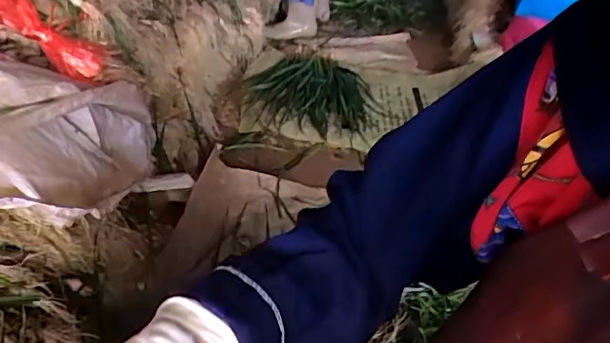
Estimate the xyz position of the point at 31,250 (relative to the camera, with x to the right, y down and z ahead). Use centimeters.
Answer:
(-33.4, 9.6, 61.3)

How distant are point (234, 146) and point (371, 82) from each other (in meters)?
0.784

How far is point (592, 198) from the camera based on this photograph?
213mm

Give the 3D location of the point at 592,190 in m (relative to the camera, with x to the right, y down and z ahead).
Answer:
(0.121, 0.008, 0.212)

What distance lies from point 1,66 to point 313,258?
468mm

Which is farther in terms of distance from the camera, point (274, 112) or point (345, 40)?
point (345, 40)

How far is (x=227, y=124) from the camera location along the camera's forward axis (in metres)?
1.539

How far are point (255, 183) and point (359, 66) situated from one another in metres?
0.998

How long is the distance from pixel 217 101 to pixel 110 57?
727 millimetres

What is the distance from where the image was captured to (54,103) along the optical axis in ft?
1.915

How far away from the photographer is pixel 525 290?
23.1 centimetres

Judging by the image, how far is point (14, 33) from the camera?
701 millimetres

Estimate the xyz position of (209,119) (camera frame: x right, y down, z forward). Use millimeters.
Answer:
(-267, -146, 1401)

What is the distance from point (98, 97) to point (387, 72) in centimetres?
156.6

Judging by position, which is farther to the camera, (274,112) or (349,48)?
(349,48)

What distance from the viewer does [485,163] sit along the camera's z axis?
267 millimetres

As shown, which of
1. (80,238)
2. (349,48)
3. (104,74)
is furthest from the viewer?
(349,48)

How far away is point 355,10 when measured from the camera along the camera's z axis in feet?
9.304

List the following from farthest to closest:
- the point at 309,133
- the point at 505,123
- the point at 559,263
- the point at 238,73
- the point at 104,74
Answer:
the point at 238,73, the point at 309,133, the point at 104,74, the point at 505,123, the point at 559,263

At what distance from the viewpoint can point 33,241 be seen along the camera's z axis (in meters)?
0.614

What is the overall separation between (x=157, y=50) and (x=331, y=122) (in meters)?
0.676

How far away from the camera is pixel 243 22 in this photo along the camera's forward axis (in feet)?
5.902

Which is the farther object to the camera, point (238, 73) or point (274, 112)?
point (238, 73)
